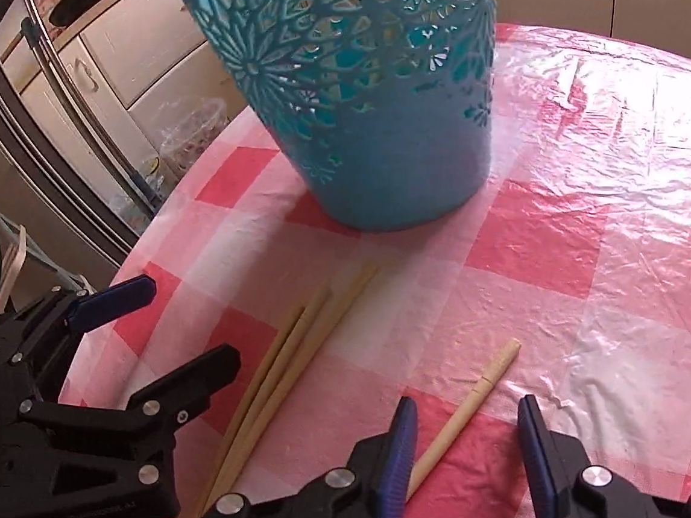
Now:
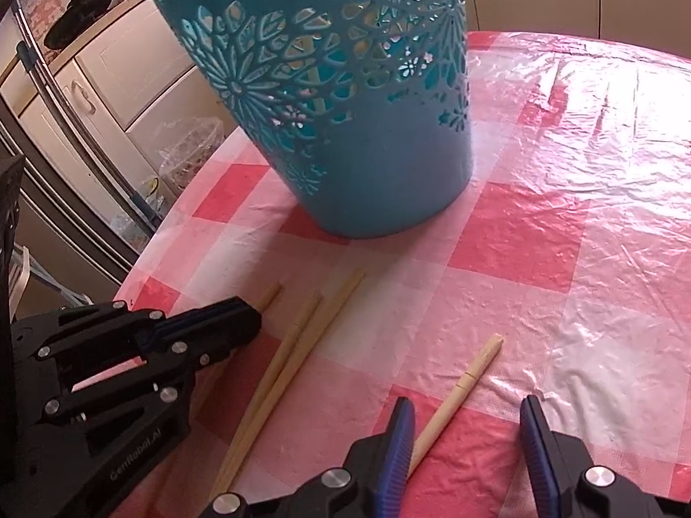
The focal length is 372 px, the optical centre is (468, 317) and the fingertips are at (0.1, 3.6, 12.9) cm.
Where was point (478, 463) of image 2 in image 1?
[493, 470]
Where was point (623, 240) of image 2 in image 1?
[642, 248]
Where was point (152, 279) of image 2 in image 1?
[152, 264]
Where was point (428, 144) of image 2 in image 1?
[450, 138]
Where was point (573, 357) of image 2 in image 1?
[591, 366]
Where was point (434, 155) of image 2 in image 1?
[455, 150]
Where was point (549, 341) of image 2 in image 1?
[567, 348]
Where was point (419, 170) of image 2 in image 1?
[440, 165]
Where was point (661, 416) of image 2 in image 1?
[673, 429]
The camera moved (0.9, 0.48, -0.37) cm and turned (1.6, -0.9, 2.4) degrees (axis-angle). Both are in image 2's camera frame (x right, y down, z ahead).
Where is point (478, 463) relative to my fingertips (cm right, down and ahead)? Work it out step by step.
In image 1: (493, 470)
Lens distortion: small
Without the rotation = (493, 470) rotated by (-1.6, 0.9, -2.4) degrees = (506, 481)
Disparity in x = 506 - 478 = 28 px
Pixels from centre = 506 - 468 = 38 px
Depth = (focal length · move right - pixels from centre · move ahead) / disparity = (372 · 0.9 - 38 · (-0.37)) / 28 = (334.8 - (-14.06)) / 28 = 348.86 / 28 = 12.5 cm
Right of the camera ≈ 0.3 cm
Down from the camera ≈ 5.2 cm
From the fingertips = (right, down, depth) - fingertips = (0.3, 5.2, 12.5) - (0.1, 3.6, 12.9) = (0.2, 1.6, -0.4) cm
Would closing now pinch that exact spot? maybe
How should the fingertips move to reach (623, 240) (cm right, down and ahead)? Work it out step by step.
In image 1: (642, 248)
Lens distortion: too large to triangulate
Depth by eye ≈ 15.7 cm
Right of the camera ≈ 7.1 cm
Down from the camera ≈ -3.5 cm
From the fingertips = (right, down, depth) - fingertips = (7.1, -3.5, 15.7) - (0.1, 3.6, 12.9) = (7.0, -7.1, 2.8) cm
Would closing now pinch that exact spot? no
